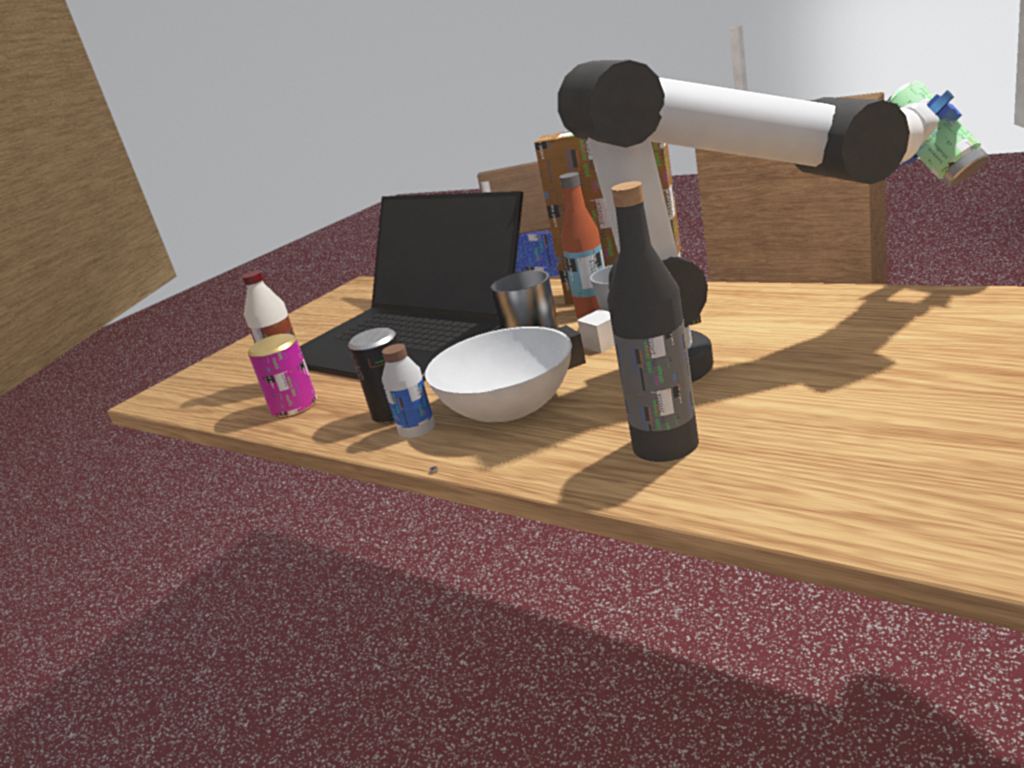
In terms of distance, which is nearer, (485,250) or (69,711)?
(485,250)

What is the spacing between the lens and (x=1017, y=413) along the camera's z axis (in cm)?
84.1

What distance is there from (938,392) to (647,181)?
407mm

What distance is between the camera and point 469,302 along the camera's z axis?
1424 millimetres

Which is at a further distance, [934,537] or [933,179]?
[933,179]

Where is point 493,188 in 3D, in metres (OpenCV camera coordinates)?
(-0.060, -0.639, 2.652)

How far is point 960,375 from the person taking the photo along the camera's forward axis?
0.932 meters

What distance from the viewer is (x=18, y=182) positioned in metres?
4.740

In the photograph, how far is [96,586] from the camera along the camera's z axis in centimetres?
248.7

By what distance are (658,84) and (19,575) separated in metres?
2.659

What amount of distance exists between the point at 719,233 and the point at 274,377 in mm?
1469

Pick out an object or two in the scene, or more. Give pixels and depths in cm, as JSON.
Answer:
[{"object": "cube", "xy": [596, 331], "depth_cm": 118.6}, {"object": "bottle", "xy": [649, 339], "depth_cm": 83.7}]

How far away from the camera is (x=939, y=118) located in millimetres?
1034

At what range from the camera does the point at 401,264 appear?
1.539 m

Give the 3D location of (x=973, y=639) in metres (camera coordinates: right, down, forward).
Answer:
(0.924, 0.512, 1.625)

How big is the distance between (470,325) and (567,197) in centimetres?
27.6

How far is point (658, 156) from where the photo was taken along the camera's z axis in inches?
49.28

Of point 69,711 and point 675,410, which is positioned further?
point 69,711
